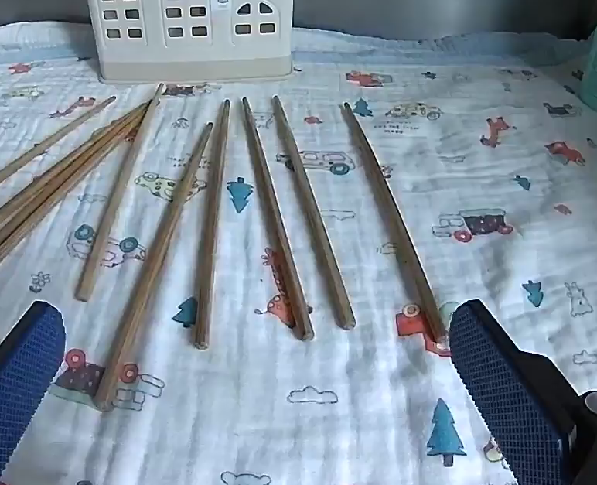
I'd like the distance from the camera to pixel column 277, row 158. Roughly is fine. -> About 0.34 m
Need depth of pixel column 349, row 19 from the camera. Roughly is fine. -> About 0.51 m
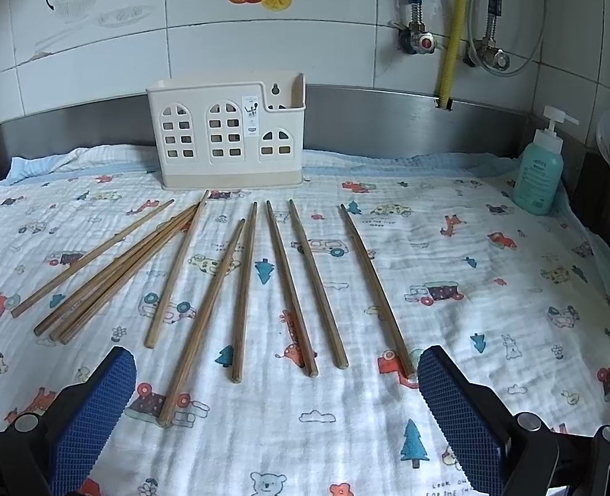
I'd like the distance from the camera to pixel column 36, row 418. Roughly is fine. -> About 0.06 m
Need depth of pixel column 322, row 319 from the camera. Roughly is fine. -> About 0.27 m
